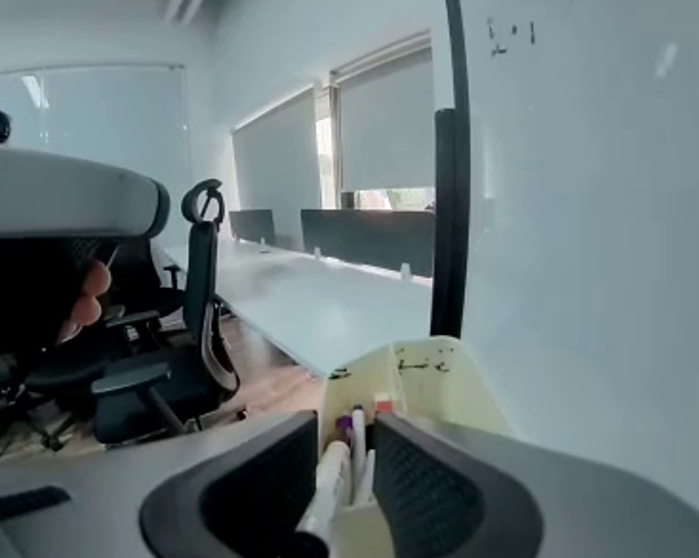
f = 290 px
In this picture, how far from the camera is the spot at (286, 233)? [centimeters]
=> 205
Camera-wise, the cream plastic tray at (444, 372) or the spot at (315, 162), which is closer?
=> cream plastic tray at (444, 372)
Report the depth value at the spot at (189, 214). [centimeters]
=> 98
